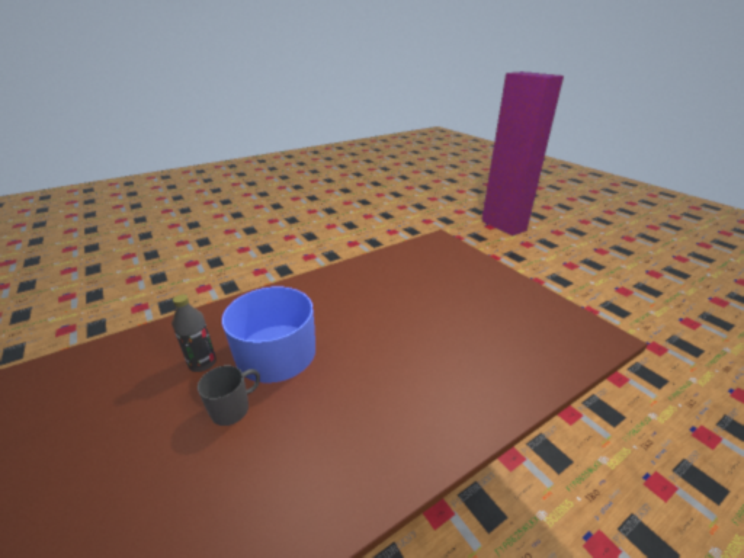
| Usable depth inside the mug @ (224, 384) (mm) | 88 |
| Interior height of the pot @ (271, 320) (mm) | 127 |
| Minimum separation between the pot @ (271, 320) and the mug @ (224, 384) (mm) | 19 |
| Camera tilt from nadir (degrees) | 57 |
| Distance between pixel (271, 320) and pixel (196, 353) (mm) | 211 |
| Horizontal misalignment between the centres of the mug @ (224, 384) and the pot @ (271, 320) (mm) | 189 |
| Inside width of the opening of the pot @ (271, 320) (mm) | 204 |
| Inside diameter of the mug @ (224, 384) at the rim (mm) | 87 |
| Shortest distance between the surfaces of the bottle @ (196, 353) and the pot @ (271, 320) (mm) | 43 |
